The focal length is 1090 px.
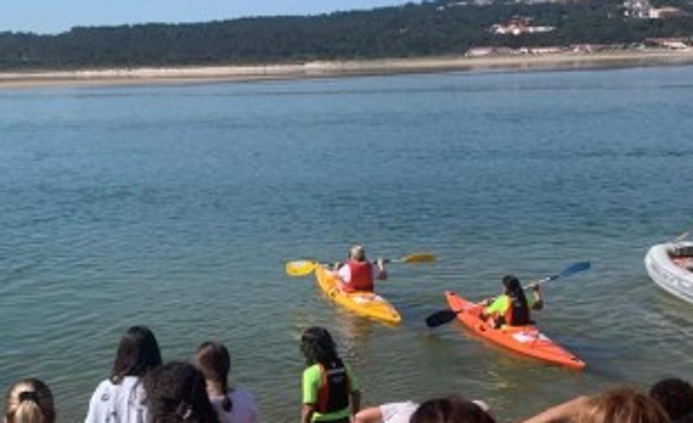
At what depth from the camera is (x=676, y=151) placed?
4793 centimetres

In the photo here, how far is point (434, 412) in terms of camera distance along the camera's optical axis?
2.51 m

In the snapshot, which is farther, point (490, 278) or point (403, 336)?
point (490, 278)

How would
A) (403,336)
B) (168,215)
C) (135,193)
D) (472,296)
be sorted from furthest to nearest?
(135,193) → (168,215) → (472,296) → (403,336)

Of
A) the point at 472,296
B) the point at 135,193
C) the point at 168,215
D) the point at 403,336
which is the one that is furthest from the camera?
the point at 135,193

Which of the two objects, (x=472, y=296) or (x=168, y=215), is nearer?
(x=472, y=296)

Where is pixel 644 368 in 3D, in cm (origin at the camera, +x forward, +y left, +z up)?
(1500, -412, -217)

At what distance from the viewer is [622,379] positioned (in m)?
14.5

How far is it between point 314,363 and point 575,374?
7.85 meters

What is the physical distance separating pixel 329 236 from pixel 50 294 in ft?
30.0

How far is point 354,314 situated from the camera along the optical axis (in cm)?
1847

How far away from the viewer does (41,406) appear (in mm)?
4220

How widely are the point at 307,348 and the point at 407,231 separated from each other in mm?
22241

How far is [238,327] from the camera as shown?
18357mm

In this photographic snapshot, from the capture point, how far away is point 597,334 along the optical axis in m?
16.9

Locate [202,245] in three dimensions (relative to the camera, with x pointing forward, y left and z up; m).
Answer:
(28.03, 3.72, -0.89)

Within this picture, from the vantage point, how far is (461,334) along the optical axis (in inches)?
659

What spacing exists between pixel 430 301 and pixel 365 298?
75.1 inches

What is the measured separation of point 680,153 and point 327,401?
139 ft

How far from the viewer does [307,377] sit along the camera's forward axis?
7.55m

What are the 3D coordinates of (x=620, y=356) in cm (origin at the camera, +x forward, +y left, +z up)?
(1558, -392, -210)

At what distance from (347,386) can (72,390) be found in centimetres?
837

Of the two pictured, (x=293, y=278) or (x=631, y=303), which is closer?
(x=631, y=303)
